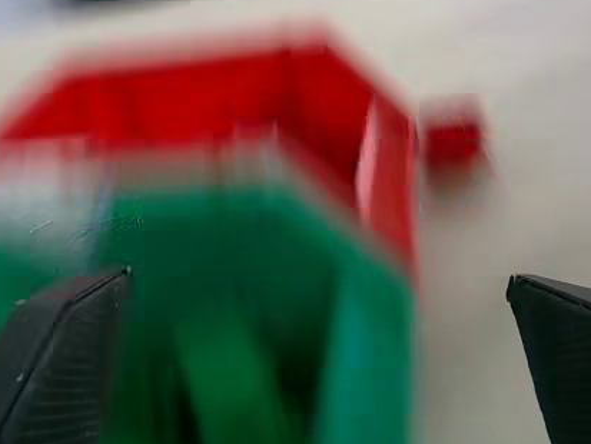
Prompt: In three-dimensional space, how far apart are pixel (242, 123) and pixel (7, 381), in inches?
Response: Straight line: 9 in.

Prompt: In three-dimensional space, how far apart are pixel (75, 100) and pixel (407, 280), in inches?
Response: Straight line: 8 in.

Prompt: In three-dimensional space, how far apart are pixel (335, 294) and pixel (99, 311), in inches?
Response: Straight line: 3 in.

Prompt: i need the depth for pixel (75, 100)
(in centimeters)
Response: It's 27 cm away.

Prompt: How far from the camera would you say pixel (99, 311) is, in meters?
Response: Around 0.09 m.

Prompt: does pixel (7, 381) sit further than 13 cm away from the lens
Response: No.

